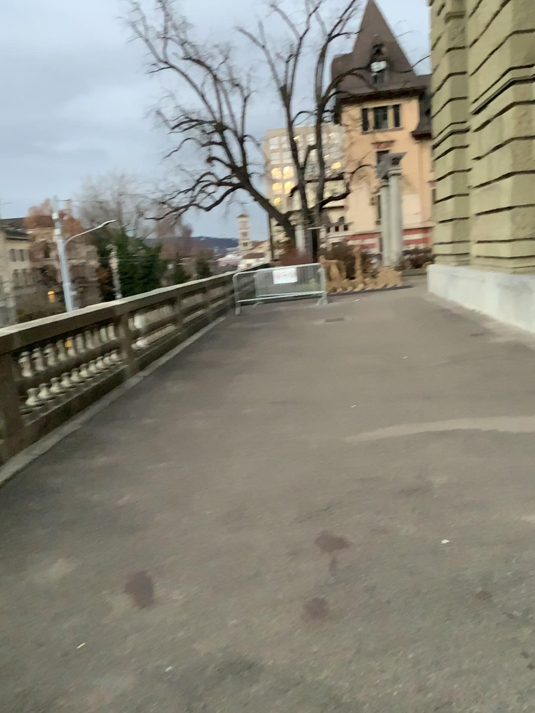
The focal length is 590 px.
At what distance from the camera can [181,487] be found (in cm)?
405

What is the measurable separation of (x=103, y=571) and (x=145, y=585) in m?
0.32

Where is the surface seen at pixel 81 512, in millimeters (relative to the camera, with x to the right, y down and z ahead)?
(-1208, 1067, 3838)

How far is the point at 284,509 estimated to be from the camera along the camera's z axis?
348 cm

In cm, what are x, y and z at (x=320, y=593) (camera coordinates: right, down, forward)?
(24, 107, 258)

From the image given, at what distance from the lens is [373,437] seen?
454 cm

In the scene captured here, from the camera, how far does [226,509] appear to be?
11.8 ft

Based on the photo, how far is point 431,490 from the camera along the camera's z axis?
3.48 m

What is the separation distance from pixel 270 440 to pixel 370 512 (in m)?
1.59

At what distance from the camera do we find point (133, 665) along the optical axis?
7.48 ft

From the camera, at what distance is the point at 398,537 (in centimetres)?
297

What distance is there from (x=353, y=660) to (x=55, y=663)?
1197 millimetres

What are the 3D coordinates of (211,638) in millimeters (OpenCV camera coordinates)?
(-220, 1167, 2379)

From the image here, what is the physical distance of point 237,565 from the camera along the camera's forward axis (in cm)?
290

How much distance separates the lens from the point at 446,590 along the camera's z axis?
2.48 meters

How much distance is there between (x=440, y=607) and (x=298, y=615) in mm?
576
